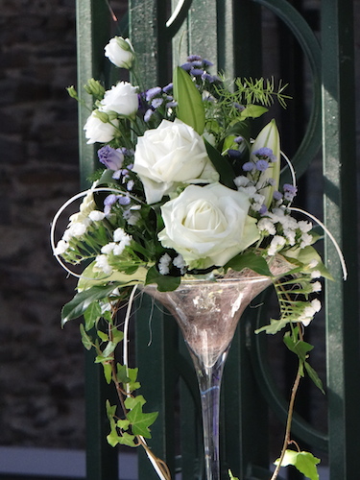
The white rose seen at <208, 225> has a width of 9 cm.
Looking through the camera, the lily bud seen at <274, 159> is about 113 cm away.
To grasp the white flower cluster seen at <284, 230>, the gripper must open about 5 cm.
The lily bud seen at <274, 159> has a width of 3 cm.
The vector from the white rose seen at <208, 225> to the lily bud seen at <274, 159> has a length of 12 cm.
